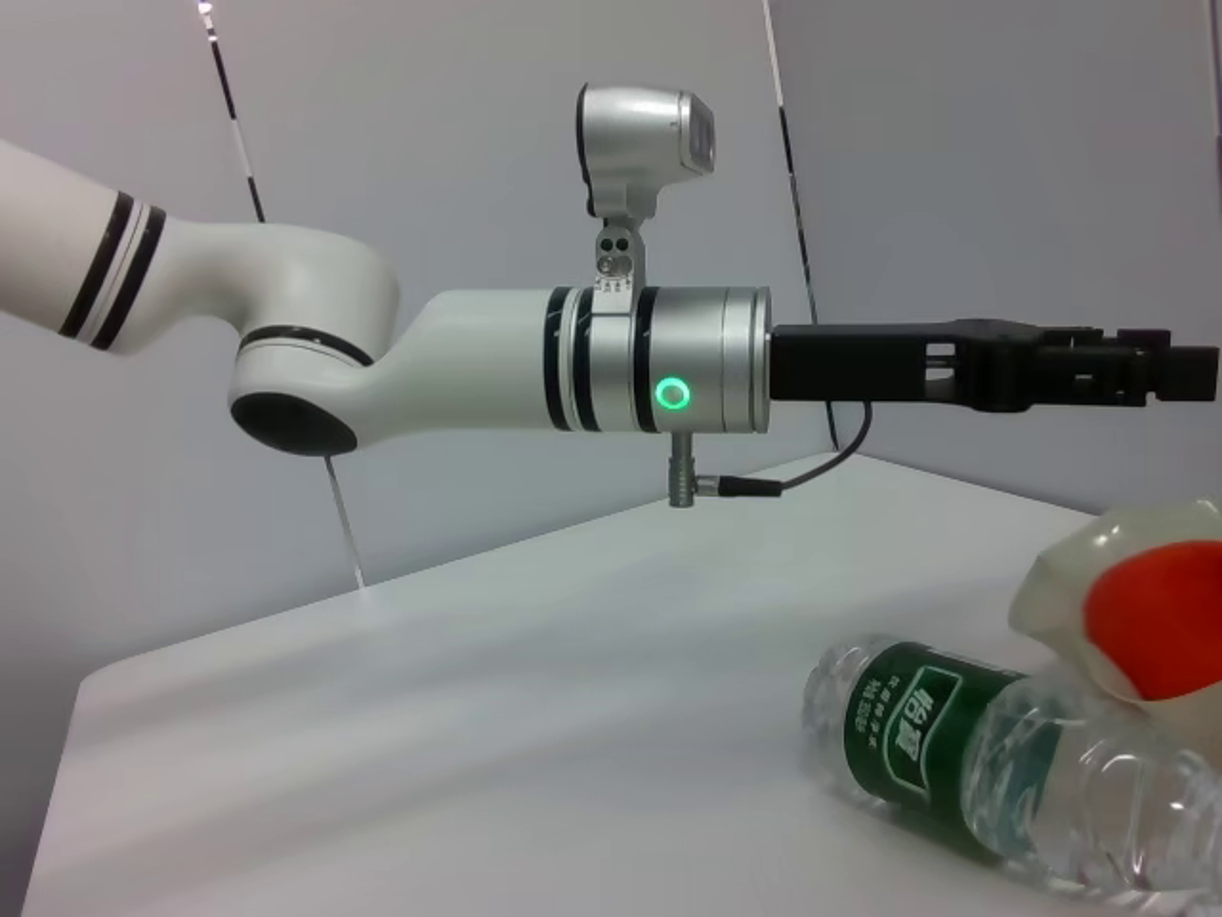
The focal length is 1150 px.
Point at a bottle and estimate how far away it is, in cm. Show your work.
Pixel: (1041, 772)
Edge pixels: (996, 857), (1041, 677)
Size in pixels = √((1041 - 996)² + (857 - 677)²) = 186 px
Physical size ≈ 6.0 cm
Depth = focal length × physical size / size in pixels = 1150 × 6.0 / 186 = 37.1 cm
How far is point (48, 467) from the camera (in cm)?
77.5
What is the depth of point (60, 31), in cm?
73.5
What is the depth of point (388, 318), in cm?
49.2
